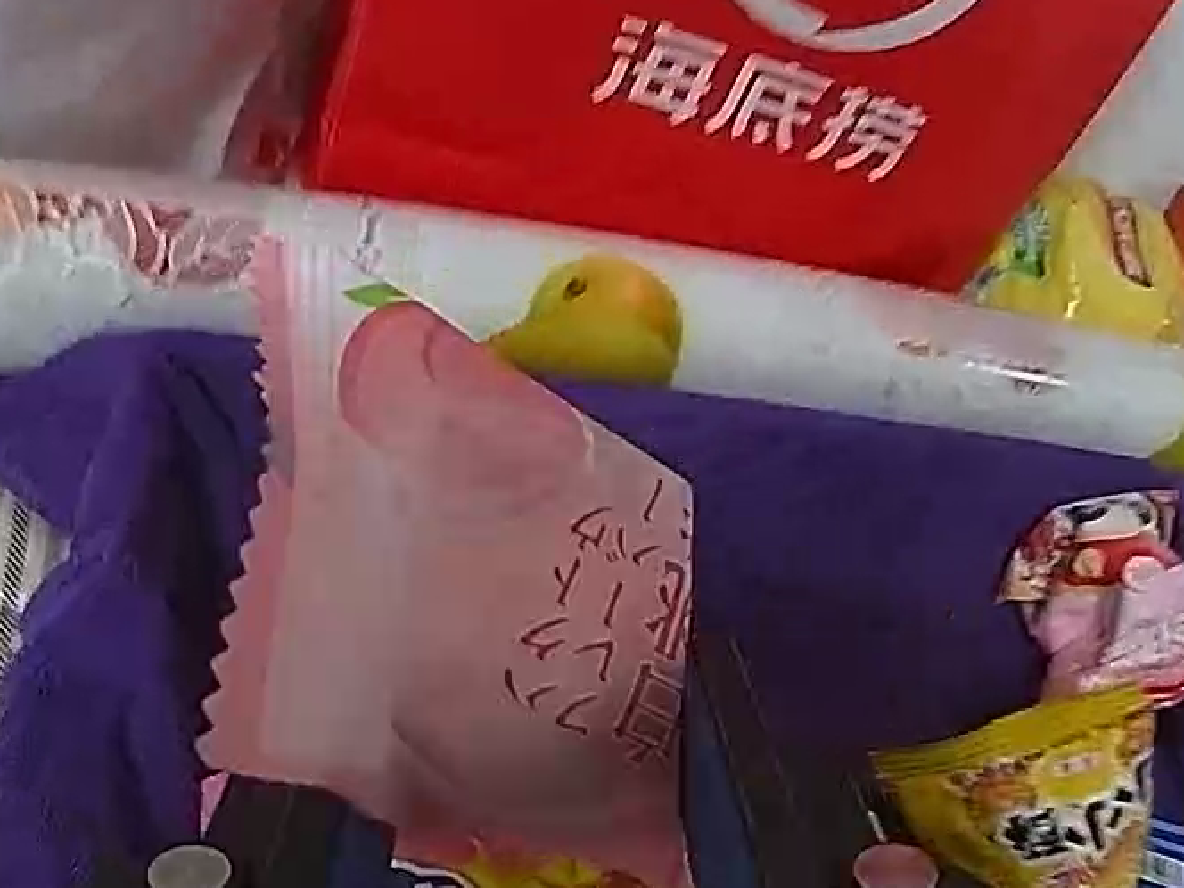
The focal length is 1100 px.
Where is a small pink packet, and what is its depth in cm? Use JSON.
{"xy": [460, 624], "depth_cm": 9.7}
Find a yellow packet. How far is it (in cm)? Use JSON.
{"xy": [1035, 801], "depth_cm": 21.8}
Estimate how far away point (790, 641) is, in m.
0.278
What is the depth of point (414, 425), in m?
0.102
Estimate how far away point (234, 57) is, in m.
0.280
